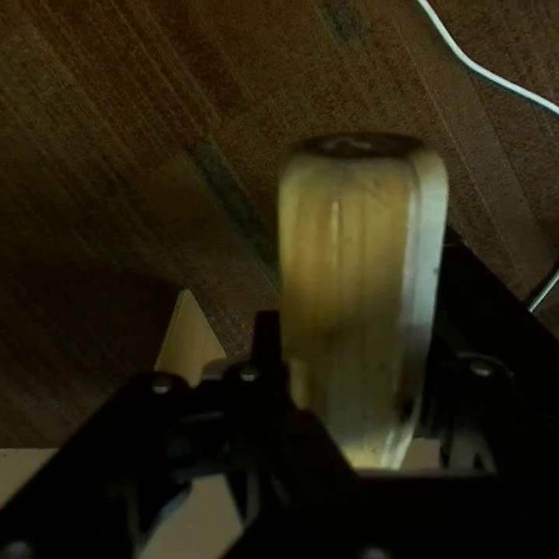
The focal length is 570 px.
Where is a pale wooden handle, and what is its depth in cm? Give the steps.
Location: (361, 233)
Edges: (280, 293), (434, 306)
Size in the image = √((434 − 280)² + (306 − 293)²) = 155 px
True size ≈ 3.5 cm
Distance = focal length × true size / size in the image = 570 × 3.5 / 155 = 12.9 cm
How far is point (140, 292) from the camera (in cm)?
109.0
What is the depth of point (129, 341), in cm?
113.8
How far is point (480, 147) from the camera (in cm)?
97.3
